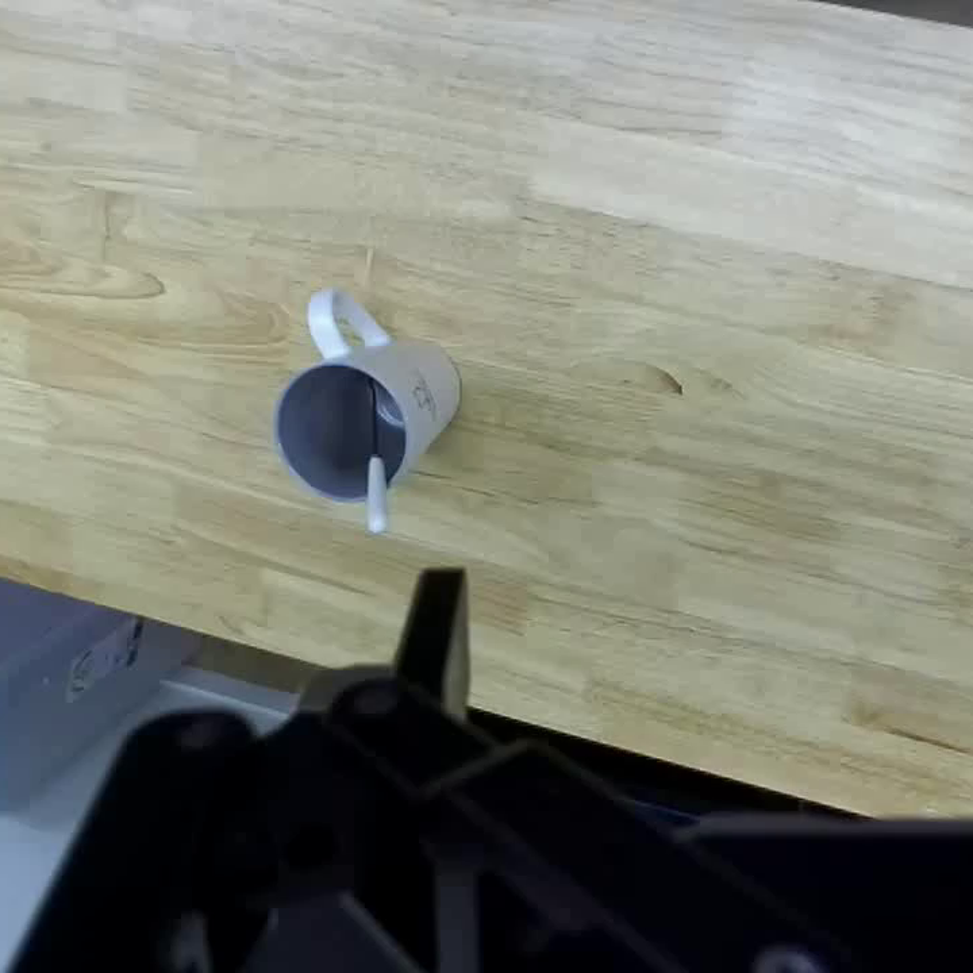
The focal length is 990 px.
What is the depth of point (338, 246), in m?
0.667
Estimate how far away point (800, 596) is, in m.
0.678
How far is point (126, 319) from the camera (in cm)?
71.5
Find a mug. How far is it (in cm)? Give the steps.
Location: (341, 423)
Opposite edges: (298, 374), (426, 448)
Size in pixels = √((426 - 298)² + (448 - 374)²) = 148 px
Actual size ≈ 8.8 cm
Depth = focal length × actual size / size in pixels = 990 × 8.8 / 148 = 58.9 cm
